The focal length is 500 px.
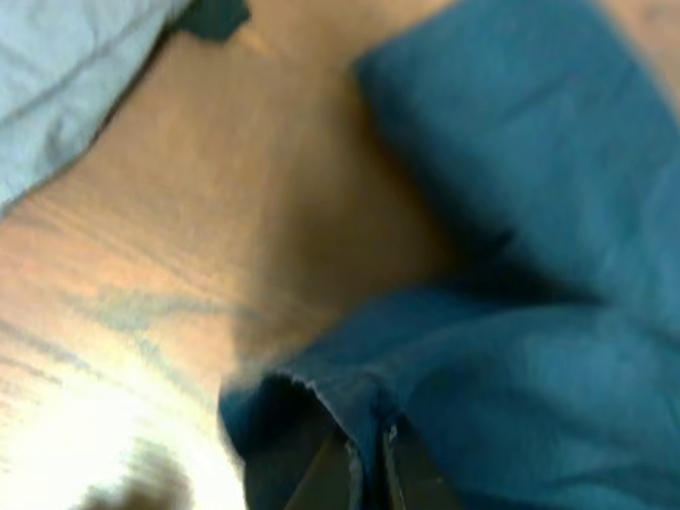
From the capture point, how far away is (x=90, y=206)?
13.60 inches

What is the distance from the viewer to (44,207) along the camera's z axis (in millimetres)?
339

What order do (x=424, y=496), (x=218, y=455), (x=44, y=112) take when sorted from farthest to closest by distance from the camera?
(x=218, y=455)
(x=44, y=112)
(x=424, y=496)

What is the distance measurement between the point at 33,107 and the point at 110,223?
8.1 centimetres

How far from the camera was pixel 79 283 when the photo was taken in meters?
0.338

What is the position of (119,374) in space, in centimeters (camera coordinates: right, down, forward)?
(-14.4, 7.9, 33.7)

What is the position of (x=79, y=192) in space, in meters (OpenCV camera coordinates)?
(-0.172, -0.042, 0.345)

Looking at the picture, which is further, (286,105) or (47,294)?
(286,105)

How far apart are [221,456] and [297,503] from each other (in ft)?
1.021

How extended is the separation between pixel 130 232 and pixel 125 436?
0.441 feet

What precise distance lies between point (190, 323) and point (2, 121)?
16.5 centimetres

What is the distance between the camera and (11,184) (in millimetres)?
314

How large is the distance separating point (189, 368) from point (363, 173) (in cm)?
19.1

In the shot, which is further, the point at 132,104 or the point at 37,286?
the point at 132,104

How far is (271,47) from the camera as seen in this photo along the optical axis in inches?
15.32

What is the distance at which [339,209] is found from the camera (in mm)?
386

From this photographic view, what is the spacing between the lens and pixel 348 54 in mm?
403

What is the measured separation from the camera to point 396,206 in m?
0.397

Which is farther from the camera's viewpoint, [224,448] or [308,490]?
[224,448]

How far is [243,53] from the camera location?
383mm

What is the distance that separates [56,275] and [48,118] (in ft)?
0.324

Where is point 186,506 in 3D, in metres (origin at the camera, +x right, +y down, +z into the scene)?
(-0.101, 0.167, 0.337)

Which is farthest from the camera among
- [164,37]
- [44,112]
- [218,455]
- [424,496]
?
[164,37]
